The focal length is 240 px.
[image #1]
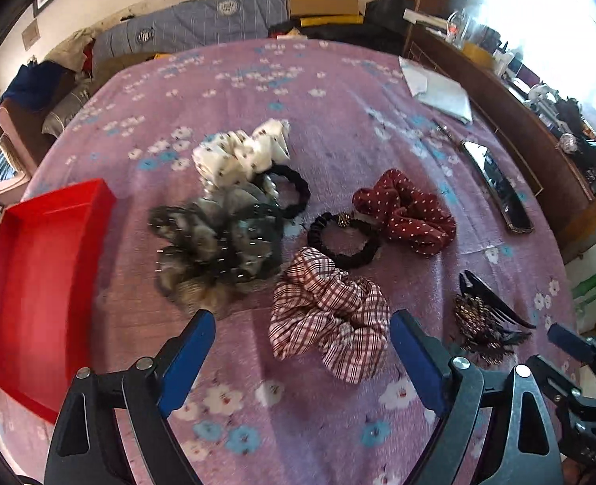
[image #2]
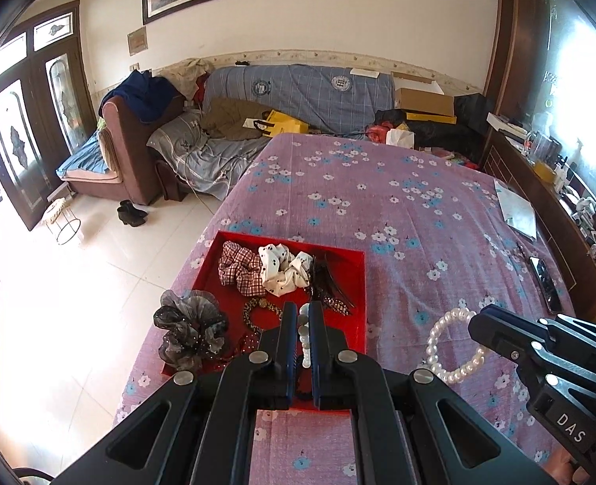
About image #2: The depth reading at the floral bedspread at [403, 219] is 0.47 m.
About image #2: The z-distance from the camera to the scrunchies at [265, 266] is 0.32 m.
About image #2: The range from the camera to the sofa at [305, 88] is 1.44 m.
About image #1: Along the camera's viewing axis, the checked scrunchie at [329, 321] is 0.14 m out.
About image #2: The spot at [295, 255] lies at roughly 0.38 m from the camera.
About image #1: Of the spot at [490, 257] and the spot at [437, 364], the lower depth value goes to the spot at [437, 364].
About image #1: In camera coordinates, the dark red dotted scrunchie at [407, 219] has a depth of 0.18 m.
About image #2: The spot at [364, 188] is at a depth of 0.54 m.
